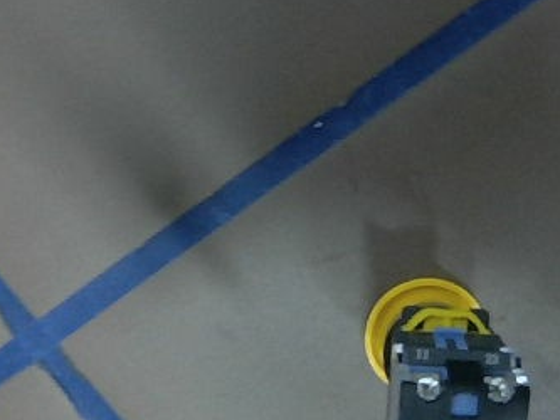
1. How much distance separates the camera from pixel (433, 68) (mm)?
Looks like 232 millimeters.
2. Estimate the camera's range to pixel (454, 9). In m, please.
Looks like 0.228 meters.
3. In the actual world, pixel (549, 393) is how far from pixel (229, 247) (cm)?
Estimated: 11.4 centimeters.
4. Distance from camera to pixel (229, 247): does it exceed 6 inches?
yes
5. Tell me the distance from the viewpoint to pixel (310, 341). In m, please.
Pixel (310, 341) sits about 0.251 meters away.
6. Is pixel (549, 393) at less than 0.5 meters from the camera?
yes
